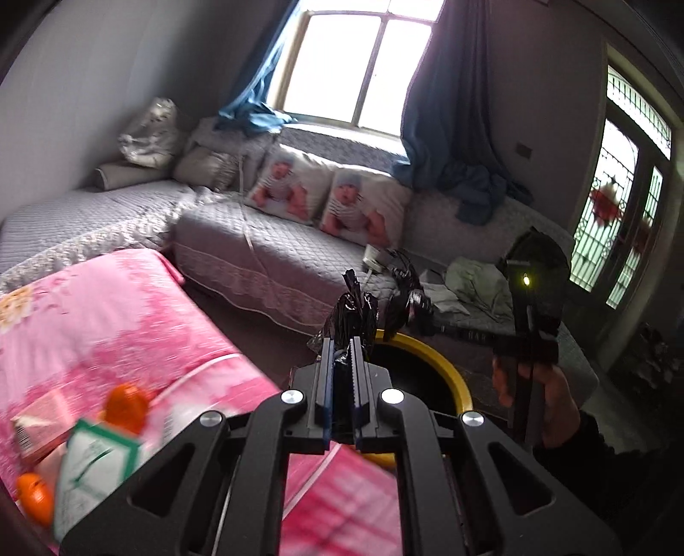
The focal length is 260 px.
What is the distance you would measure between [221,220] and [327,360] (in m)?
1.069

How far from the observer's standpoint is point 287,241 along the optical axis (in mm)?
973

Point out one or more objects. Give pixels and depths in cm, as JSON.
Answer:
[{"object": "round yellow-rimmed bin", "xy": [445, 368], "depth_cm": 43.5}]

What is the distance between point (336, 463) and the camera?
0.220m

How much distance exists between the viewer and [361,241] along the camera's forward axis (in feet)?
3.813

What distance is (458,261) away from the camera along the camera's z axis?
3.477ft

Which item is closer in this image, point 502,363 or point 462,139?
point 502,363

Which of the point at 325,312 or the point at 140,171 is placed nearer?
the point at 325,312

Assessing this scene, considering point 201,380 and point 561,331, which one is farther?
point 561,331

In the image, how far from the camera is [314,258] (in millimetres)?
910

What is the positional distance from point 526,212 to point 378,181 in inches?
33.08

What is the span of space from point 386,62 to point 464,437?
211.5cm

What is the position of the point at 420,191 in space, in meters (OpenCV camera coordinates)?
(0.388, -0.429, 1.224)

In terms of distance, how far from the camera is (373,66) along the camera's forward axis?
4.708ft

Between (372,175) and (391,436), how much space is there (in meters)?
1.234

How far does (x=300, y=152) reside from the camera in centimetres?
128.4

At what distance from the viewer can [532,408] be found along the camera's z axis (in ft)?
0.676

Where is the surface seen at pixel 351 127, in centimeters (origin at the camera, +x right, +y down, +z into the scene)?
(6.1, -108.1, 166.9)
